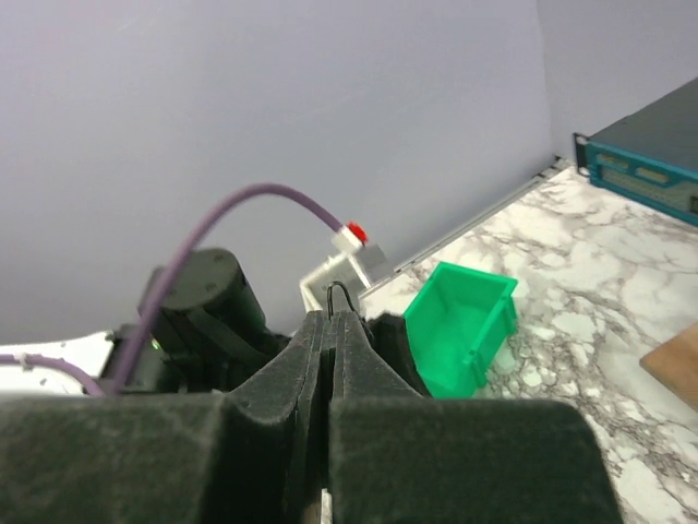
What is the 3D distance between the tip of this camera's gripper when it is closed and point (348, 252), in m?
0.112

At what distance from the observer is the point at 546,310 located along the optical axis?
1.969 feet

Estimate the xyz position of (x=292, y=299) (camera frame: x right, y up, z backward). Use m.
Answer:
(-0.107, -0.064, -0.779)

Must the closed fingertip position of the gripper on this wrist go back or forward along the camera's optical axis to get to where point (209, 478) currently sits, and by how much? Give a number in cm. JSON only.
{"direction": "back", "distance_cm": 11.5}

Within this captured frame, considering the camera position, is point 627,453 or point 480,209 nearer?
point 627,453

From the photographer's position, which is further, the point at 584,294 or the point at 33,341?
the point at 33,341

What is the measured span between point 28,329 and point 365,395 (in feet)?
2.393

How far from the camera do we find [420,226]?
81.1 cm

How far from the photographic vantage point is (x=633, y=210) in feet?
2.182

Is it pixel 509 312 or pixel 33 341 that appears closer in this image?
pixel 509 312

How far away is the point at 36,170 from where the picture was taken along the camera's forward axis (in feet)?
1.720

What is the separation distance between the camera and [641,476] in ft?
1.402

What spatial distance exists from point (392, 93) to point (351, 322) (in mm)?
608

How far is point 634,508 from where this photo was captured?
1.353ft

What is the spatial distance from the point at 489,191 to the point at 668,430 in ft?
1.660

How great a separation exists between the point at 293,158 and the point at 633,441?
1.836 ft

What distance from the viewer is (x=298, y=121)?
627mm

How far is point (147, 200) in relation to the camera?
59.8cm

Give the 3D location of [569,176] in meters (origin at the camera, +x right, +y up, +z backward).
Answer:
(0.396, 0.160, -0.773)

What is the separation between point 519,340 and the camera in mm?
586

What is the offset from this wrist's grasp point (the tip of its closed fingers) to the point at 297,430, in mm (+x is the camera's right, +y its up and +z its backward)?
(-1, -2, 92)

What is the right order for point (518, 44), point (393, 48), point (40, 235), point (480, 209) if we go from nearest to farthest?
point (40, 235), point (393, 48), point (518, 44), point (480, 209)

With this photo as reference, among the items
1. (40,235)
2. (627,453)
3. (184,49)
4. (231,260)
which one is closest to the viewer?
(231,260)

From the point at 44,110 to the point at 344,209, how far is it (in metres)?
0.427

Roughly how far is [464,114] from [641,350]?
0.450 metres

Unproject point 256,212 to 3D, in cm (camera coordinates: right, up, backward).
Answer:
(-14.9, 8.1, -67.1)

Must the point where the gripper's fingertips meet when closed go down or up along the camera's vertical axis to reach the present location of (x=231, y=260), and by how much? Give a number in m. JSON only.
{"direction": "up", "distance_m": 0.022}
